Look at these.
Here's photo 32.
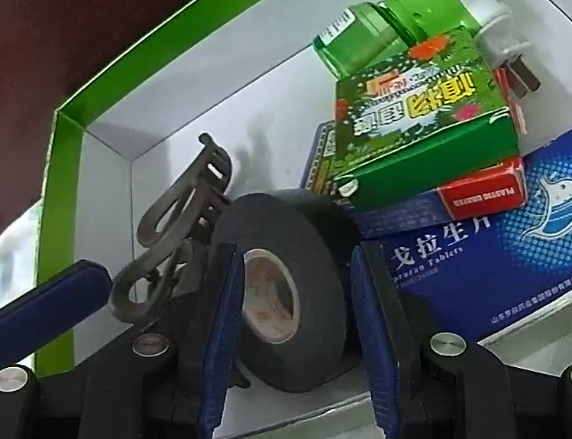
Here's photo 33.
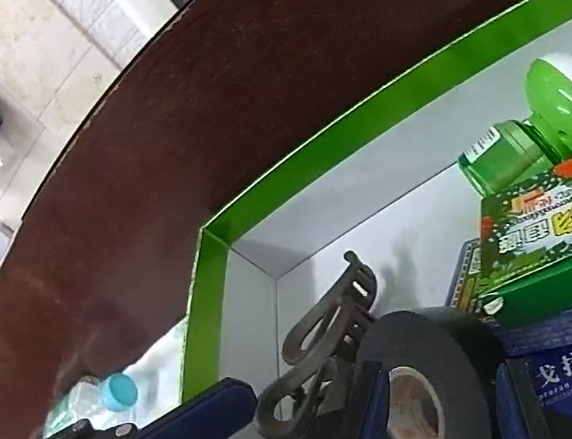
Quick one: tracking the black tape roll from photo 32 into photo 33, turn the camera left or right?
right
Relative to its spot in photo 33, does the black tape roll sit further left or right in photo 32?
left
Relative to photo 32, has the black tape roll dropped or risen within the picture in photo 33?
dropped
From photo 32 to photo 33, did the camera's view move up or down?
up
